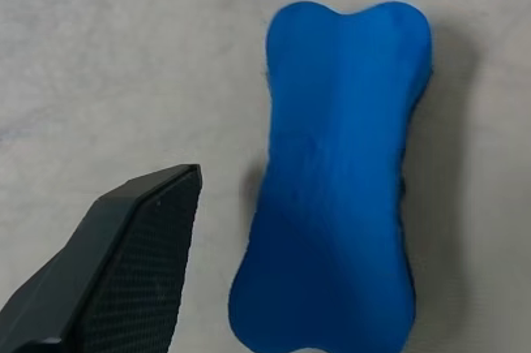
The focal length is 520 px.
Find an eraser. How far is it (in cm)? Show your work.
Location: (335, 180)
Edge pixels: (316, 348), (357, 11)
Size in pixels = √((357 − 316)² + (348 − 11)²) = 339 px
Real size ≈ 6.7 cm
Depth = focal length × real size ÷ size in pixels = 520 × 6.7 ÷ 339 = 10.3 cm
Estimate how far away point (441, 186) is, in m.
0.111
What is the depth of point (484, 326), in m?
0.102
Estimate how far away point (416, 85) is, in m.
0.104
